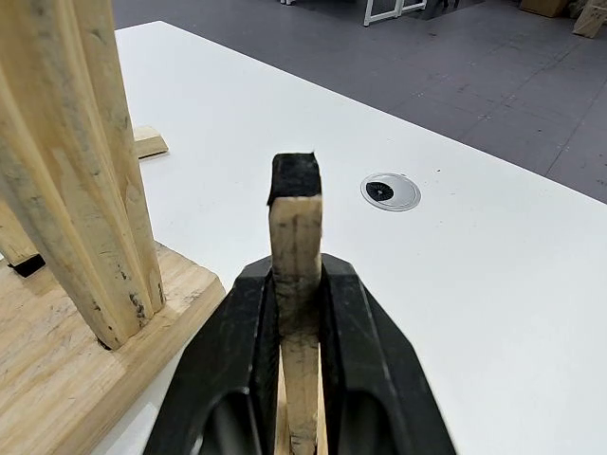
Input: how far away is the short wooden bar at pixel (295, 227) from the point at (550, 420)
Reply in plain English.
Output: 212 millimetres or so.
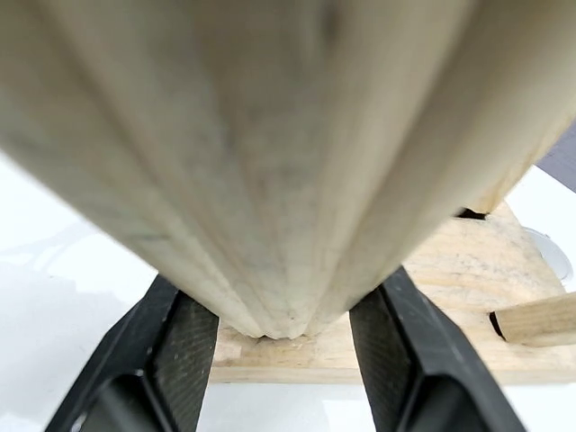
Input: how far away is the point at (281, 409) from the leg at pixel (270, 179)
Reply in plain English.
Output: 106 millimetres or so.
